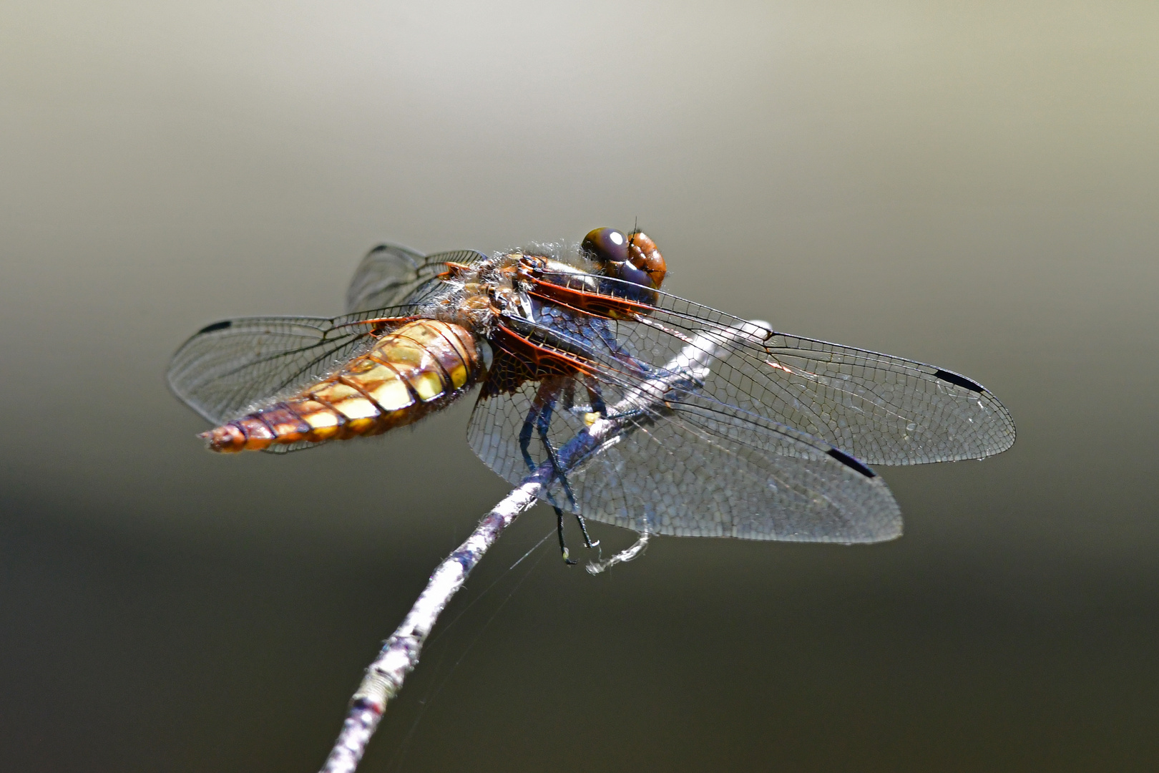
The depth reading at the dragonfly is 5.3 centimeters.
